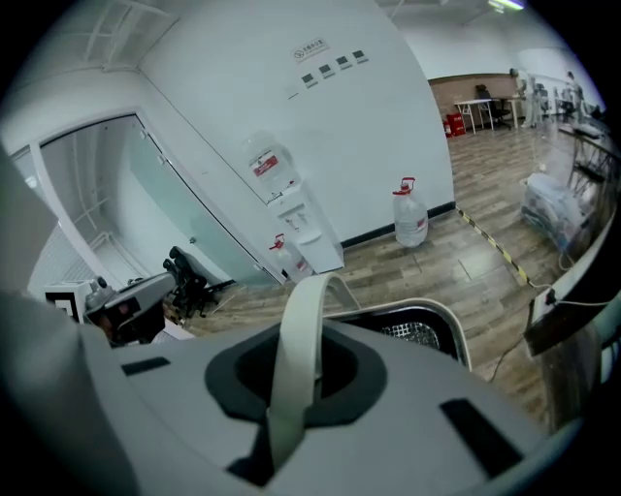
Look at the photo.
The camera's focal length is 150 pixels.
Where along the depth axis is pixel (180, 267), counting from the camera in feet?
6.7
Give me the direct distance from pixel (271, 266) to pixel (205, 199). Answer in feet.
2.9
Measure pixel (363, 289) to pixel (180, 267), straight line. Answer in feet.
9.1
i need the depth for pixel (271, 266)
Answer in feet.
4.9
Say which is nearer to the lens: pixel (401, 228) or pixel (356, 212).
pixel (401, 228)
